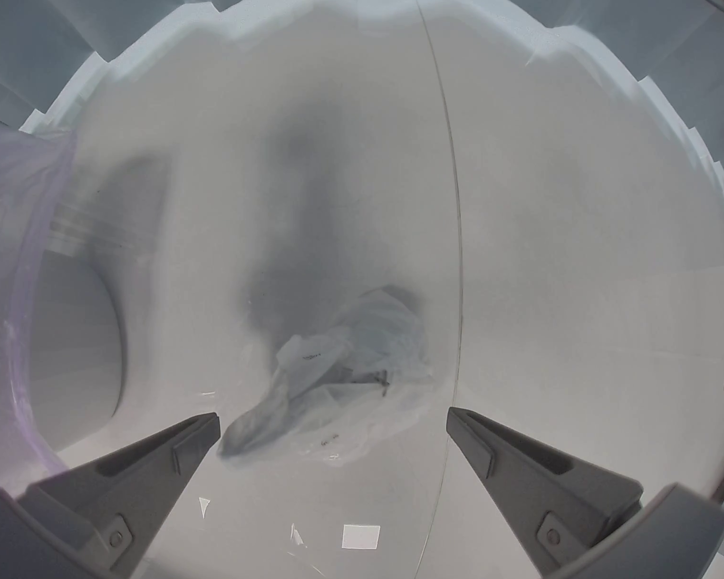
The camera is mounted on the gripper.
Question: how far pixel (487, 394) from pixel (251, 371)
Give it in cm. Digits only.
Answer: 18.0

Question: how far pixel (334, 473) from pixel (447, 247)
Give it in cm. Digits only.
Answer: 19.1

Question: how far pixel (425, 132) from pixel (530, 214)
Give it in cm. Digits only.
Answer: 11.2

